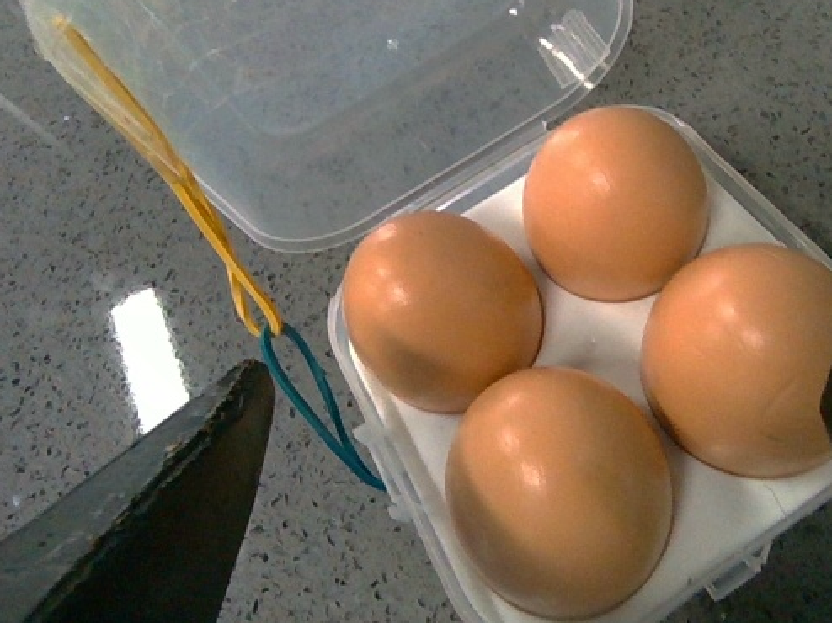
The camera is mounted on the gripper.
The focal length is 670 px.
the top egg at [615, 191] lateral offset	Right: 1.9 centimeters.
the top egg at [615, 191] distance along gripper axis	4.6 centimeters.
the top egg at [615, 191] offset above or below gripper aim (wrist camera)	Up: 0.9 centimeters.
